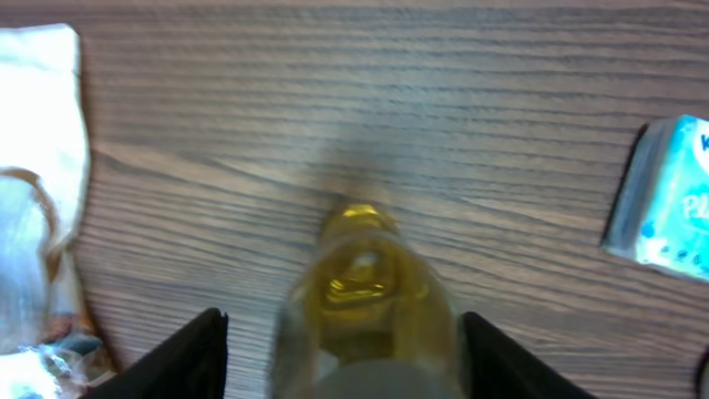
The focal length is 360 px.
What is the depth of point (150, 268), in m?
0.200
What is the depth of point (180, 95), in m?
0.195
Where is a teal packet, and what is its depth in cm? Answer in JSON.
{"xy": [658, 227], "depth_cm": 17.2}
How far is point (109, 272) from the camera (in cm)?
20.0
